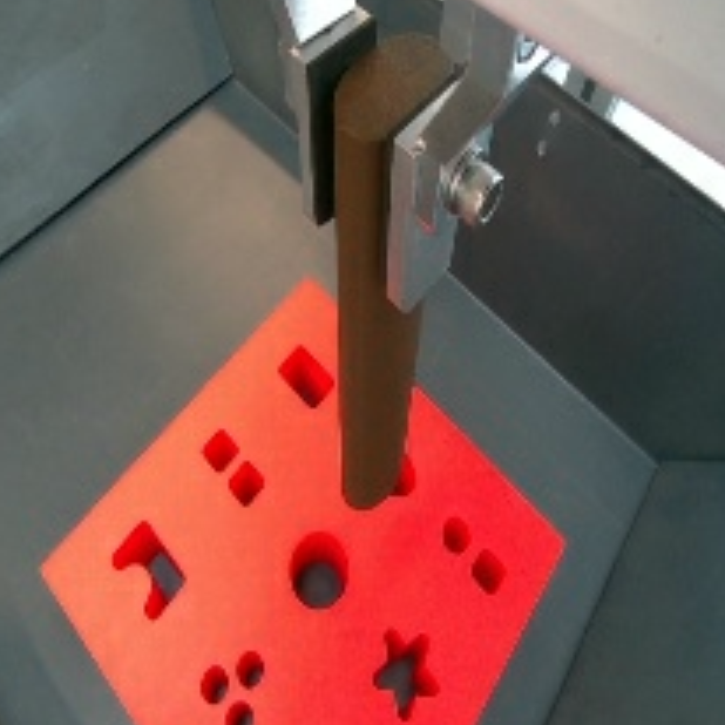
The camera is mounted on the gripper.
Prompt: How far apart, point to point, are the spot at 181,343 and the spot at 469,283? In cm, please.
Response: 24.5 cm

Prompt: The spot at 677,36 vs the spot at 181,343, which is nearer the lens?
Response: The spot at 677,36

Prompt: I want to know how far the spot at 469,283 is from the camera. In cm, please.
Response: 47.8 cm

Prompt: Using depth, how far is the spot at 43,434 from the spot at 677,36? In cm, please.
Response: 43.5 cm

Prompt: The spot at 188,272 from the spot at 195,131, distance? In cm, please.
Response: 12.7 cm

Prompt: What's the depth to the spot at 188,272? In cm, please.
Response: 46.1 cm

